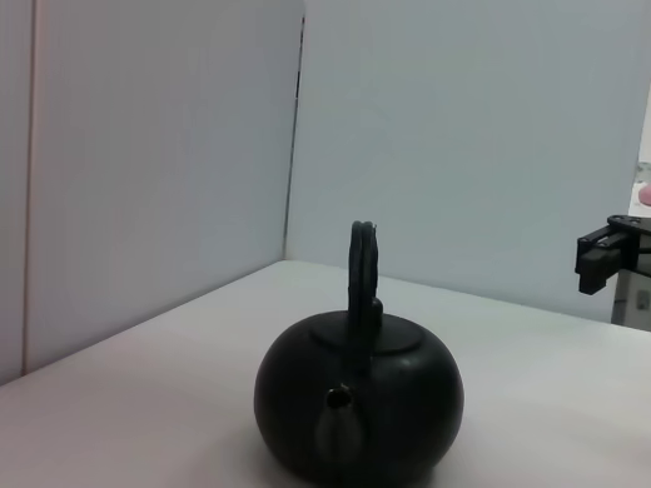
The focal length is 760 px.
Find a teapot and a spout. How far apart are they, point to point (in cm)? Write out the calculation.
Teapot: pixel (359, 399), depth ≈ 44.6 cm
Spout: pixel (341, 432), depth ≈ 44.3 cm
Difference across the image ≈ 2.1 cm
Depth difference = 44.6 - 44.3 = 0.3 cm
Total distance = √(difference across the image² + depth difference²) = √(2.1² + 0.3²) = 2.1 cm
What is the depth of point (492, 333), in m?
0.76
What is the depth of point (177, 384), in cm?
58.3
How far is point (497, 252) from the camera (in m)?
0.87
